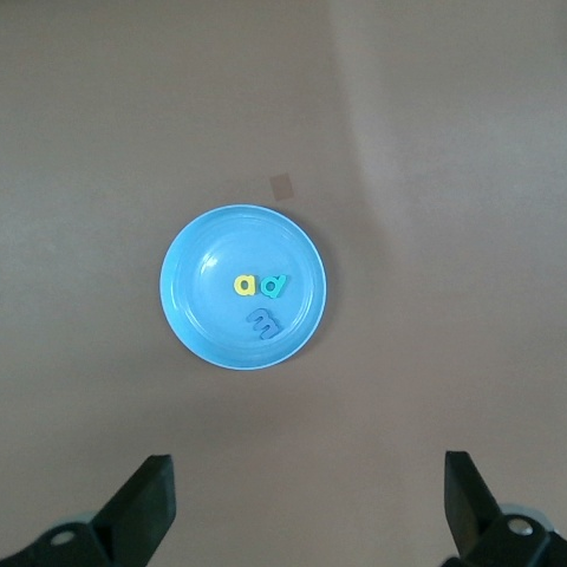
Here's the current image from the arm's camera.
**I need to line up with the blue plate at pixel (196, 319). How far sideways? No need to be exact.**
left by 17 cm

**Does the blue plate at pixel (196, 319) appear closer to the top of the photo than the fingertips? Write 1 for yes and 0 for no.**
1

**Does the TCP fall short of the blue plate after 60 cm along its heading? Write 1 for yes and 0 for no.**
0

